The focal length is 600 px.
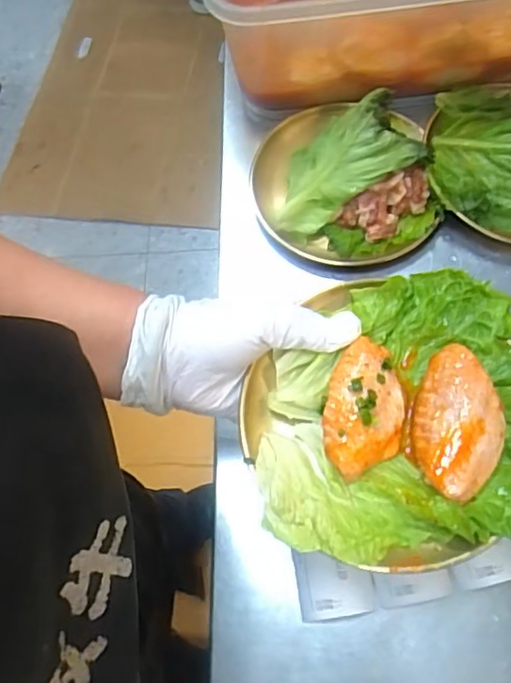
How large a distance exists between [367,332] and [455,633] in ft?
0.655

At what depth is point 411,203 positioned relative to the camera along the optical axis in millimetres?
478

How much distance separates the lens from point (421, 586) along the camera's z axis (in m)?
0.381

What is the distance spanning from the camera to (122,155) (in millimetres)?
1568

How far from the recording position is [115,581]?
0.228 meters

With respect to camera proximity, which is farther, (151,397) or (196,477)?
(196,477)

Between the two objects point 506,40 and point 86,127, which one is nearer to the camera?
point 506,40

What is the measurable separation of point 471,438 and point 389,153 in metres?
0.250

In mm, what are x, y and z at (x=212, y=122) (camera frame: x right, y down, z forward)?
(-110, -554, 1486)

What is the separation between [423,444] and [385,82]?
330 mm

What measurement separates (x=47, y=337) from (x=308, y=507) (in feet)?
0.554

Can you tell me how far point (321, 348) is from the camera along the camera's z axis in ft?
1.151

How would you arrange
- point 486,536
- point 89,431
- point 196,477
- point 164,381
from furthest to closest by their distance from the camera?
1. point 196,477
2. point 164,381
3. point 486,536
4. point 89,431

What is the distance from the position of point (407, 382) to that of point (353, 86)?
0.288 m

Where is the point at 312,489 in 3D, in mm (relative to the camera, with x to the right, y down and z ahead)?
(31, 80, 327)

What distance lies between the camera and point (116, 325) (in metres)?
0.339

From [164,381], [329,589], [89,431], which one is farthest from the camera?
[329,589]

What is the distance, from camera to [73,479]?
20.7cm

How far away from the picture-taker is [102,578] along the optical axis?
0.222 metres

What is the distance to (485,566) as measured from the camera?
0.376 metres

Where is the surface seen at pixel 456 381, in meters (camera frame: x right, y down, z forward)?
(0.111, 0.022, 0.327)

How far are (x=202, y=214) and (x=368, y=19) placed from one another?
100.9 cm

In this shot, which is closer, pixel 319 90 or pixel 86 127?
pixel 319 90
